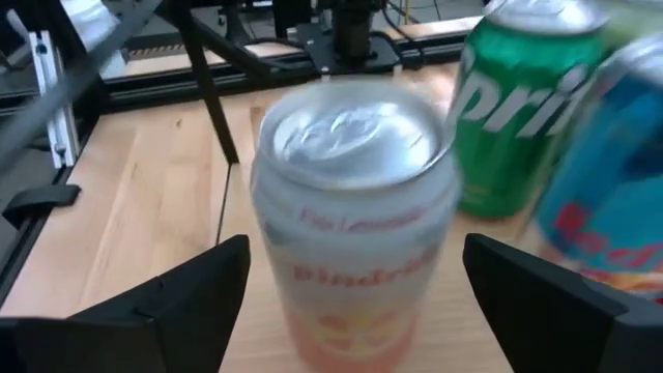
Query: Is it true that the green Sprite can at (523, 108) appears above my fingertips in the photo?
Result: yes
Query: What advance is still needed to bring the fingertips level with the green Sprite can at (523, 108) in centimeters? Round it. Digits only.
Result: 7
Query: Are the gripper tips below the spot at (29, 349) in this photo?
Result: no
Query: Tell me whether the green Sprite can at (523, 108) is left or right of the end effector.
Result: right
